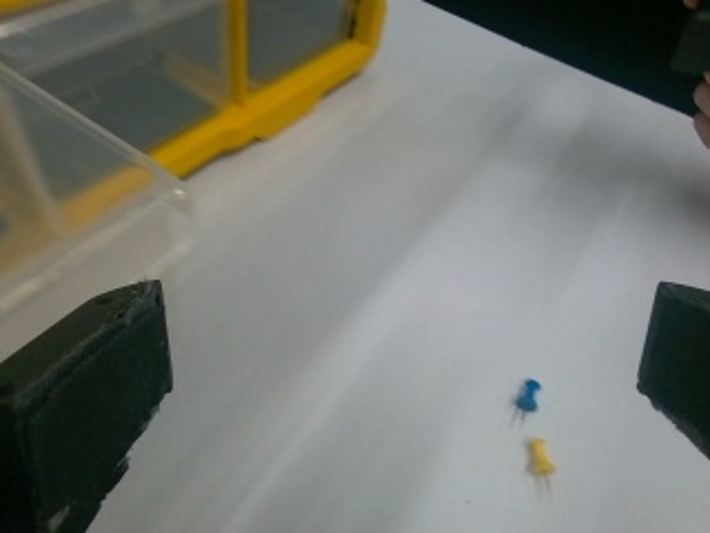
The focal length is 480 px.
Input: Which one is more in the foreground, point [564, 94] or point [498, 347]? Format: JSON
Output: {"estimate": "point [498, 347]"}
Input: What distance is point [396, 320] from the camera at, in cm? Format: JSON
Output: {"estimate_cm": 23.0}
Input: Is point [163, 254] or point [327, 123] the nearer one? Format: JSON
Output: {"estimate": "point [163, 254]"}
